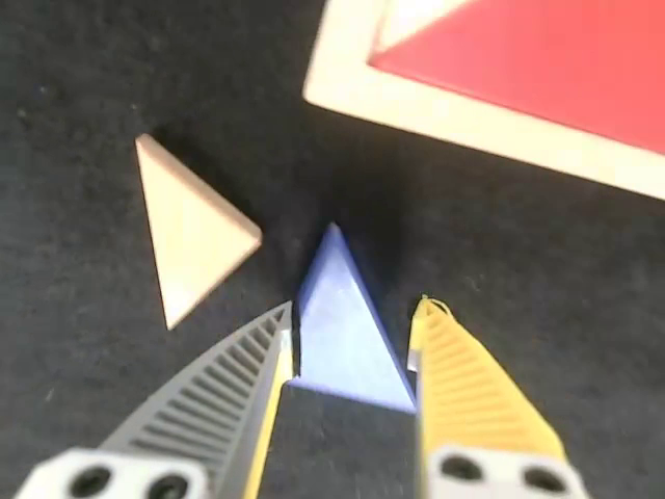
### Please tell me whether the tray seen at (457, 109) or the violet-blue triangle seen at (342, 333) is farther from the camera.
the violet-blue triangle

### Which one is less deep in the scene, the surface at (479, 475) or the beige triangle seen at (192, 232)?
the surface at (479, 475)

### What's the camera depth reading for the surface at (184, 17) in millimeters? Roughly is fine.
Looks like 93mm.

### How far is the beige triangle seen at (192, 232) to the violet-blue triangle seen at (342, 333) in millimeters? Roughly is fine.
49mm

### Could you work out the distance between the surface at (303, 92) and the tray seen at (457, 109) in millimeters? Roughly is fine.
Estimated: 33mm.

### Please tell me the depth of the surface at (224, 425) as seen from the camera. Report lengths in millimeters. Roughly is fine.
85mm.

